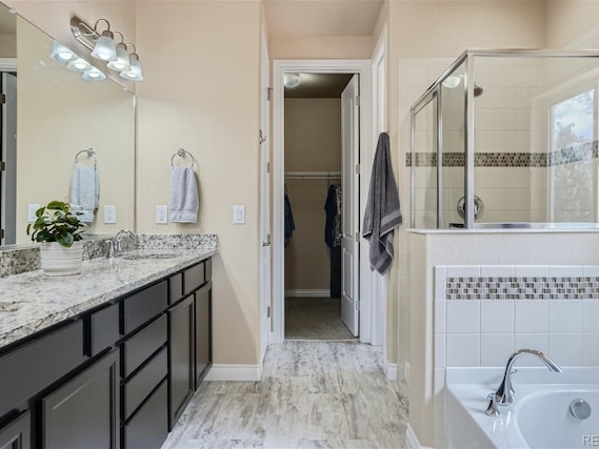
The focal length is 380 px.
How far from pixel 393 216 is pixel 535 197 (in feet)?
3.56

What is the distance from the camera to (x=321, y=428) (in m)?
2.04

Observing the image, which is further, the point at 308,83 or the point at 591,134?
the point at 308,83

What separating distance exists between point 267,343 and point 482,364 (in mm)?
1976

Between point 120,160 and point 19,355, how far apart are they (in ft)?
6.07

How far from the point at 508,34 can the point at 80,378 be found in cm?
326

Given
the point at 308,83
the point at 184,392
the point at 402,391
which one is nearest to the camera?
the point at 184,392

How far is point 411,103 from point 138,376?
7.60ft

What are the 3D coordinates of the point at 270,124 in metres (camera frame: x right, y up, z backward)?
(-0.25, 0.85, -3.23)

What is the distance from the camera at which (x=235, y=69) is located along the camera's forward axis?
2.63 meters

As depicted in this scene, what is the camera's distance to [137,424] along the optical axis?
1522mm

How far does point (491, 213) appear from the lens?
2.62 meters

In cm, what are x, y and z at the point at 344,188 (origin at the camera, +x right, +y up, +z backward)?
(45, 35, -371)

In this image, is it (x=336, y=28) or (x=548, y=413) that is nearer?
(x=548, y=413)

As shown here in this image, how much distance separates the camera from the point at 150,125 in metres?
2.66

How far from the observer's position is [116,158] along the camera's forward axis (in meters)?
2.47

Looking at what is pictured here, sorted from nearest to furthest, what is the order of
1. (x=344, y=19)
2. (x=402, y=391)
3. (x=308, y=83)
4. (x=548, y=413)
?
1. (x=548, y=413)
2. (x=402, y=391)
3. (x=344, y=19)
4. (x=308, y=83)

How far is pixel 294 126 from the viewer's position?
520 cm

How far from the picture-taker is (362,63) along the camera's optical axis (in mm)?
3291

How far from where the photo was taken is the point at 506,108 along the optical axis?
2.68 meters

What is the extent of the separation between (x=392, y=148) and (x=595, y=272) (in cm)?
142

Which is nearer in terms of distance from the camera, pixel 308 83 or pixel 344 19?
pixel 344 19

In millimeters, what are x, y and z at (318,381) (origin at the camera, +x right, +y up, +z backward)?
(134, -1088, -2624)
